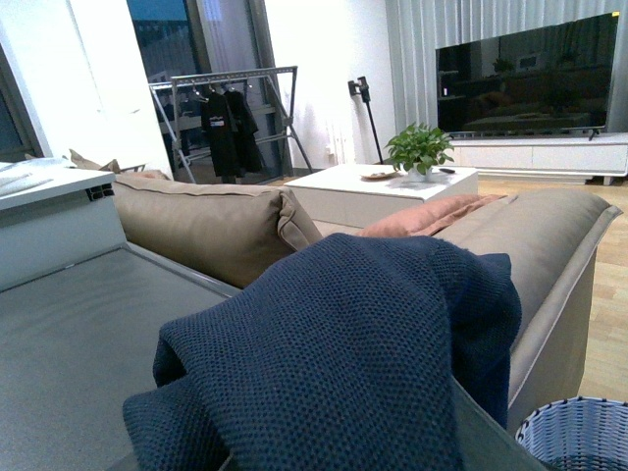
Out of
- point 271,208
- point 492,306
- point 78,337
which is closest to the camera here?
point 492,306

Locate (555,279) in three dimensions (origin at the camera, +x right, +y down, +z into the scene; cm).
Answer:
(44.6, 6.9, 71.4)

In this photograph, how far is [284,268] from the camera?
0.08 meters

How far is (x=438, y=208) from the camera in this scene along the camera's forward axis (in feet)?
3.74

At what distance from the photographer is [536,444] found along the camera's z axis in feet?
2.44

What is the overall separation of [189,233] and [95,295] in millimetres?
301

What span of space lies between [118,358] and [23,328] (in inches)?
6.58

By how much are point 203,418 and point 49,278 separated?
23.74 inches

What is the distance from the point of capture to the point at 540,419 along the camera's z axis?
740 mm

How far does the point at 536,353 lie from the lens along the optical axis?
581mm

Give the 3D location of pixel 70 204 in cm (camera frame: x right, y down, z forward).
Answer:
(-38.1, -5.8, 60.9)

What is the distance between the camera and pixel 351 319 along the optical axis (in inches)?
2.64

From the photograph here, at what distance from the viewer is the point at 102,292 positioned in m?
0.48

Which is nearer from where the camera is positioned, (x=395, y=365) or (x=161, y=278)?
(x=395, y=365)

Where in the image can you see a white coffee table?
(383, 191)

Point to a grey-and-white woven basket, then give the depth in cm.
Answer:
(579,432), 76.9 cm

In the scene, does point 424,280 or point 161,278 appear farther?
point 161,278

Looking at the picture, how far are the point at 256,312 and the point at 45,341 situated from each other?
413 mm

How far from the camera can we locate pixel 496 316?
4.02 inches

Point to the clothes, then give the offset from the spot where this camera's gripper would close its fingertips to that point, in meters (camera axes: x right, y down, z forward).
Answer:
(334, 364), offset (-0.007, 0.001, -0.039)
